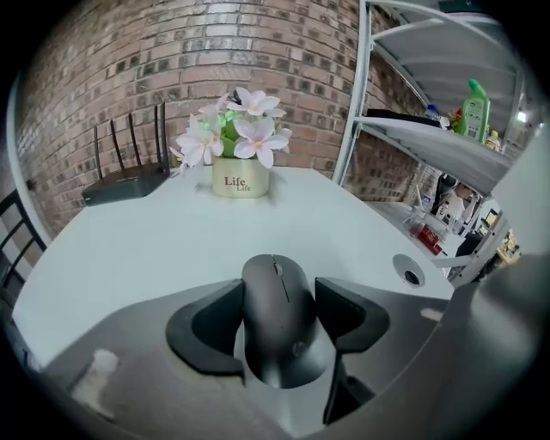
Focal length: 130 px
- Check if the dark wireless mouse at [273, 296] is closer to camera than the spot at pixel [300, 166].
- Yes.
- What's farther from the viewpoint: the spot at pixel [339, 126] or the spot at pixel [384, 255]?
- The spot at pixel [339, 126].
- Give me the range from the camera to the spot at pixel [187, 169]. Measure in cm.
- Approx. 38.8 centimeters.
- Give the 3D distance separating the spot at pixel [261, 186] and the dark wireless mouse at [273, 296]. Measure in cm.
- Approx. 21.1 centimeters.
- Depth estimate for the spot at pixel [289, 242], please. Measure in cm.
- Approx. 16.9 centimeters.
